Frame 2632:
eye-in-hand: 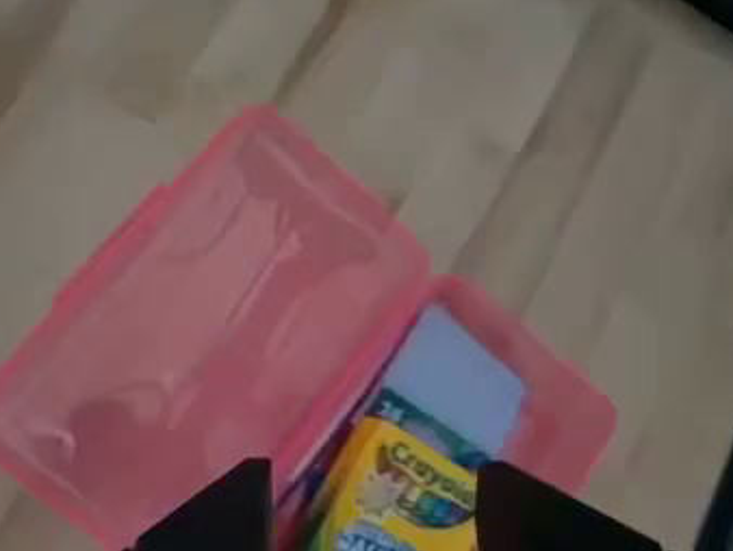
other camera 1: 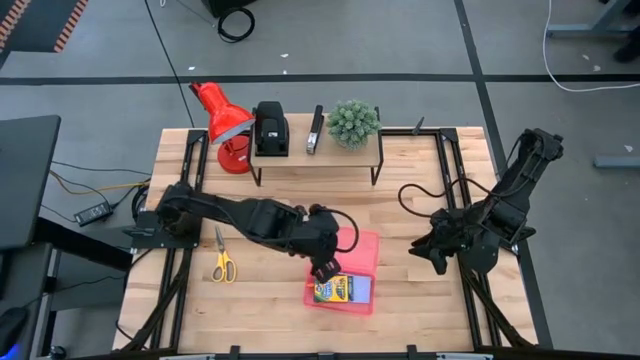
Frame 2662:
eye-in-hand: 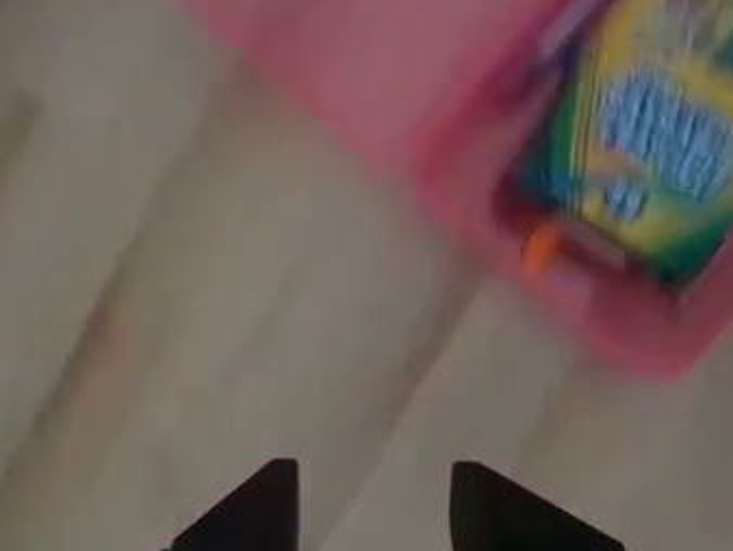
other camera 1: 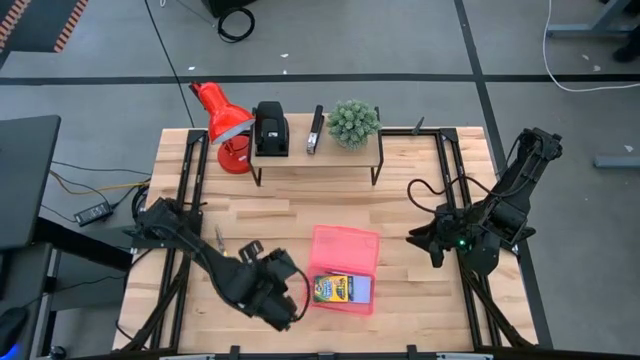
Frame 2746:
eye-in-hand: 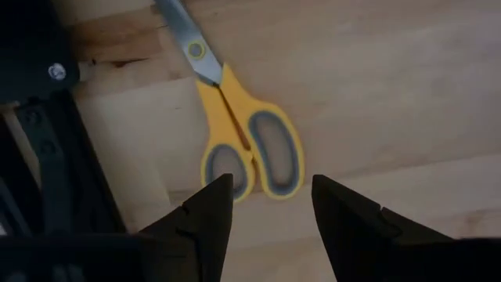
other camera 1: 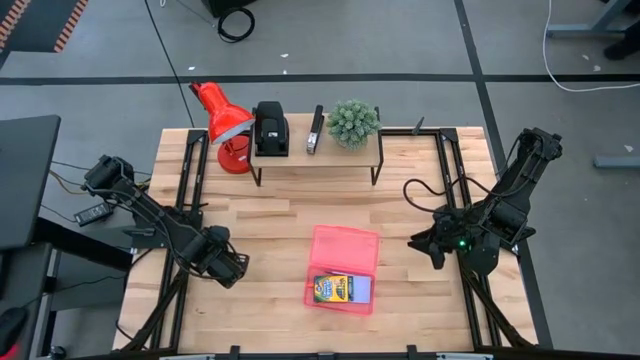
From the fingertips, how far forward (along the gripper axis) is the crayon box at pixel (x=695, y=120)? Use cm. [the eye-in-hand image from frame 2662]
15.8
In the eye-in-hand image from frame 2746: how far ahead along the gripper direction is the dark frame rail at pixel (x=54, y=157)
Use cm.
5.3
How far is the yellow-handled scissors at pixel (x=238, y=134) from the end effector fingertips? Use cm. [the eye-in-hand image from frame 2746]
7.1
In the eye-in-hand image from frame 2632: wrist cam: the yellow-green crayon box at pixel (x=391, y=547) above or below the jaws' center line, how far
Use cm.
down by 13.1
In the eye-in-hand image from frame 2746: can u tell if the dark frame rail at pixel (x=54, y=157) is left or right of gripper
left
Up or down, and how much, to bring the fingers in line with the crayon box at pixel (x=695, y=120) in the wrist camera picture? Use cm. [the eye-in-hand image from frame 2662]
up by 5.6
